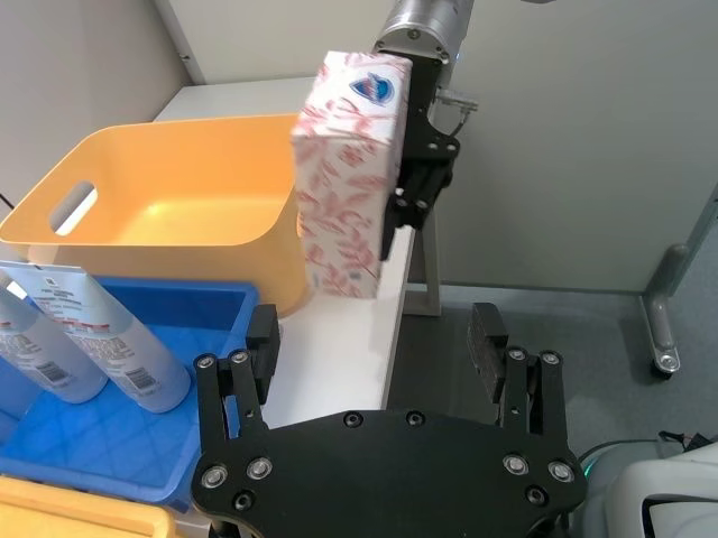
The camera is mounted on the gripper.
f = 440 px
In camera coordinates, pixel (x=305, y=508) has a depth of 0.100 m.
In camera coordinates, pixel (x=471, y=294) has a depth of 1.334 m.
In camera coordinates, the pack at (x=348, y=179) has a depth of 0.193 m.
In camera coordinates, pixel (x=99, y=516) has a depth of 0.294 m.
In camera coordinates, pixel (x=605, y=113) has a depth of 0.782 m.
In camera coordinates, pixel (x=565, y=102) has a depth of 0.778 m.
